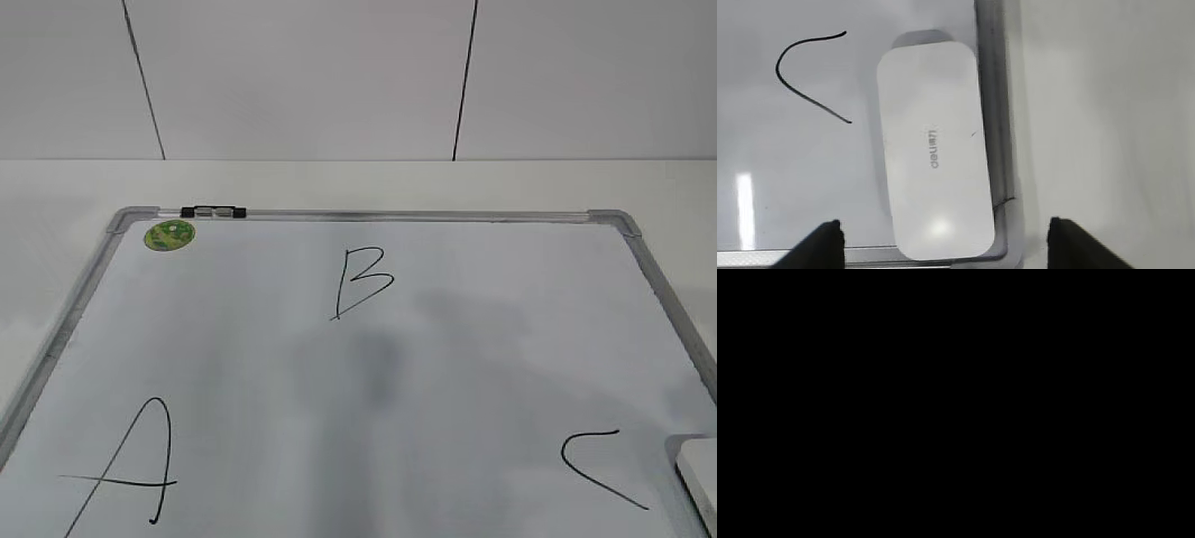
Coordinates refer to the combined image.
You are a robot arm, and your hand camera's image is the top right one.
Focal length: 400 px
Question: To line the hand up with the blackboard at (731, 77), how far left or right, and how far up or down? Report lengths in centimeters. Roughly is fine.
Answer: 14cm left, then 1cm up

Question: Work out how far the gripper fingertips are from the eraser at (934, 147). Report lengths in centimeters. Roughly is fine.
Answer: Approximately 12cm

